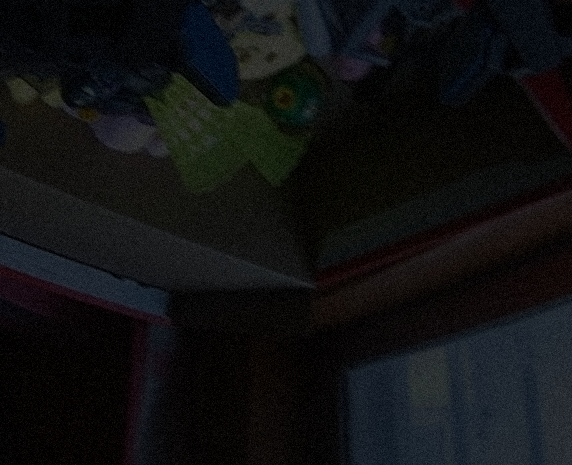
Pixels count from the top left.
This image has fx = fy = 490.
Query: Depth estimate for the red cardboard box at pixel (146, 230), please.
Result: Its depth is about 0.329 metres.
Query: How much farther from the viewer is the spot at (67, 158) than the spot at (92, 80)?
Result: Approximately 0.061 metres.
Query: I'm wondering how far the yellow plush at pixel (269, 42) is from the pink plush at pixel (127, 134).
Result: The distance is about 0.105 metres.
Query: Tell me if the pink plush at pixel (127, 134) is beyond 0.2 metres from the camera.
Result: Yes.
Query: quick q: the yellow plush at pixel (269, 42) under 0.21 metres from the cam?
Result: No.
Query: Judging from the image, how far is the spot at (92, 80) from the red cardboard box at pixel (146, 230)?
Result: It's about 0.125 metres.
